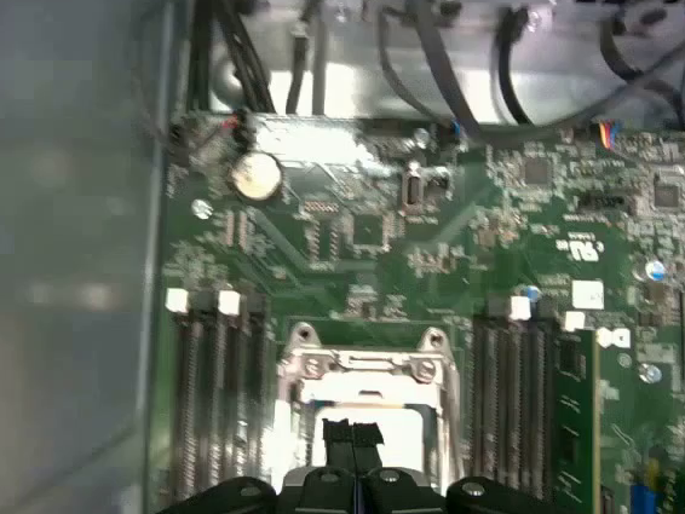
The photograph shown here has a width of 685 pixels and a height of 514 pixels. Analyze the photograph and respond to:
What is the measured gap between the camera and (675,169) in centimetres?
22.4

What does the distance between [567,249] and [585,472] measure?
90mm

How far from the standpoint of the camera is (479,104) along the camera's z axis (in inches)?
9.35

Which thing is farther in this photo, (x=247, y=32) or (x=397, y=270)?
(x=247, y=32)

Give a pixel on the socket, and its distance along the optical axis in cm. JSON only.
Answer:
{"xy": [361, 364], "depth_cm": 19.8}

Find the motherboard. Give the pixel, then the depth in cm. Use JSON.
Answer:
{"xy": [349, 242], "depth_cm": 20.8}

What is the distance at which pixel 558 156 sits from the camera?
0.217 m

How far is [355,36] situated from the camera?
0.767 ft

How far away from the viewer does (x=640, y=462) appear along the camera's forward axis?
20.9cm

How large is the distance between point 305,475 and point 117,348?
9.7cm

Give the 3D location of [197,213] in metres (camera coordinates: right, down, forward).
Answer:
(-0.062, -0.019, 0.202)

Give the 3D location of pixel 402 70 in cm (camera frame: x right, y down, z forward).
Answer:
(2.9, -9.1, 23.5)

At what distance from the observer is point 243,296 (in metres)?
0.196

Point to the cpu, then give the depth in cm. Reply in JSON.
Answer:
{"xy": [403, 414], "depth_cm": 19.5}

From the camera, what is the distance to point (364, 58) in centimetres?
23.3

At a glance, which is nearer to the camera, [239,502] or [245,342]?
[239,502]

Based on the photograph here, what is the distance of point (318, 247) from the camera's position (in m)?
0.207

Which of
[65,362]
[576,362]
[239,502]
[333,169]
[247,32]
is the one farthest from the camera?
[247,32]

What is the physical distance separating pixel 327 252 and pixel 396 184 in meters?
0.042

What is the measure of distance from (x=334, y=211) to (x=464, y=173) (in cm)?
5.9
